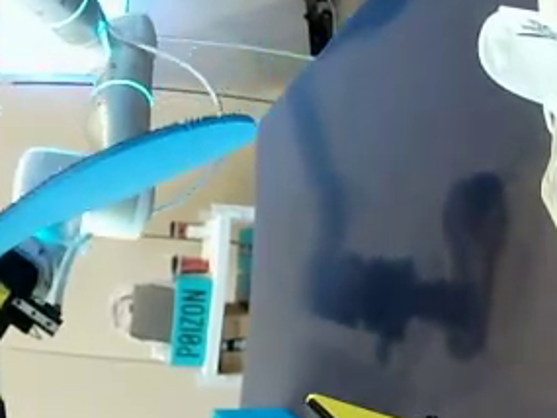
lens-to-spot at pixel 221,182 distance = 2.279 m
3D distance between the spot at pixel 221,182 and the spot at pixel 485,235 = 2.003 m
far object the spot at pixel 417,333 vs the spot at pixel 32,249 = the spot at pixel 417,333
